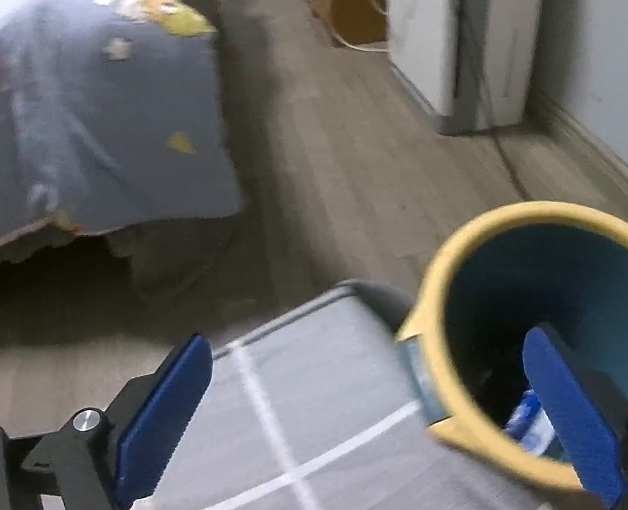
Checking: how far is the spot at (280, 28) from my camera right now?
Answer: about 153.7 centimetres
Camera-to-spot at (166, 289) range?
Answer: about 65.5 centimetres
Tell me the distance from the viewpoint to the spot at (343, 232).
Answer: about 71.4 centimetres
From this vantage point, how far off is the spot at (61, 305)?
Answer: about 67.8 centimetres
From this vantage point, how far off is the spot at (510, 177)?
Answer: about 75.3 centimetres
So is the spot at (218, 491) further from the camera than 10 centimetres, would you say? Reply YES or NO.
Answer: YES
